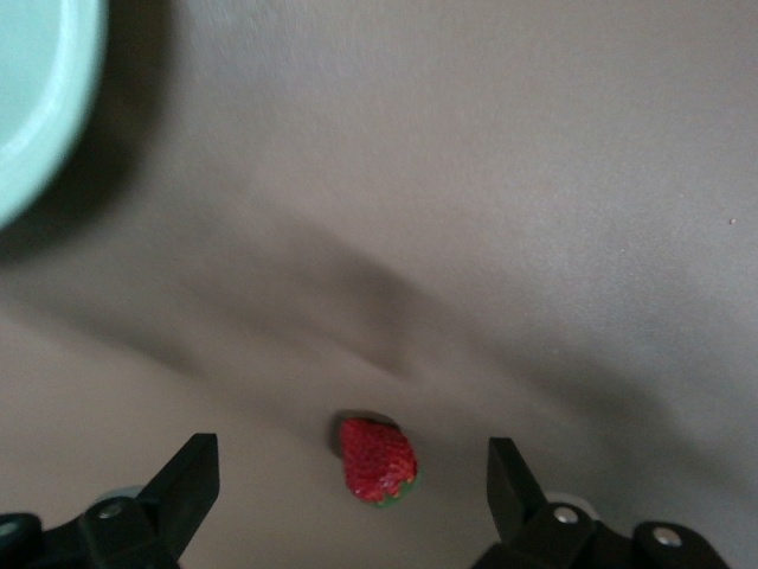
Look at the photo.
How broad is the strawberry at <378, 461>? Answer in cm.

3.2 centimeters

